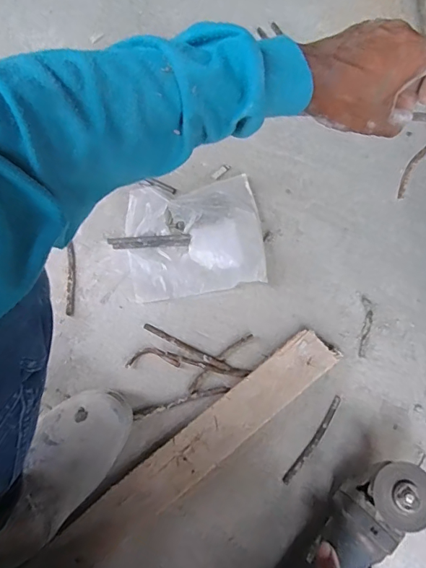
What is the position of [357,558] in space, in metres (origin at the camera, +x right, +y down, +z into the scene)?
(0.157, 0.301, 0.517)

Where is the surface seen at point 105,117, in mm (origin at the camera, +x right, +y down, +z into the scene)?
(-59, -92, 239)

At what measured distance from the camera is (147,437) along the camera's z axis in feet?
1.911

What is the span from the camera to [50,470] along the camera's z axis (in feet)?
1.687

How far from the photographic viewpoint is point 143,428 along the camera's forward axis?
22.96 inches

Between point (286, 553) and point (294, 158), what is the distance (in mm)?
549

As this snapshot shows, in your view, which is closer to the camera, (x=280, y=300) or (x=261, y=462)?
(x=261, y=462)

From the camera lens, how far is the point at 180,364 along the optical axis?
60.9 cm

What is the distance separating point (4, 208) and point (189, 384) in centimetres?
43.4

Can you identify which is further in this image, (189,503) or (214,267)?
(214,267)

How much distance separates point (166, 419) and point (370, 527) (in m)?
0.262

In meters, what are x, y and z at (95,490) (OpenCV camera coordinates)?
(-0.142, 0.247, 0.547)

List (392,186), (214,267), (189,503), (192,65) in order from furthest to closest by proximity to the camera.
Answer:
1. (392,186)
2. (214,267)
3. (189,503)
4. (192,65)

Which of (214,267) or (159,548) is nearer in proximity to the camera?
(159,548)

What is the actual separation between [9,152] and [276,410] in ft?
1.597

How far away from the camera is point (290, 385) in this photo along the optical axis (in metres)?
0.610

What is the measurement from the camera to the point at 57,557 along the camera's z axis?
52.4cm

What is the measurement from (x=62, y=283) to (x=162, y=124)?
1.354 feet

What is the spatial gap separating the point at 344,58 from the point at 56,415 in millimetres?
492

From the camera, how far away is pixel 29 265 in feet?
0.715

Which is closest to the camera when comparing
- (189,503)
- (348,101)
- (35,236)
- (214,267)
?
(35,236)

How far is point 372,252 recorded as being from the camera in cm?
68.5

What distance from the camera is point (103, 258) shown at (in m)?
0.645
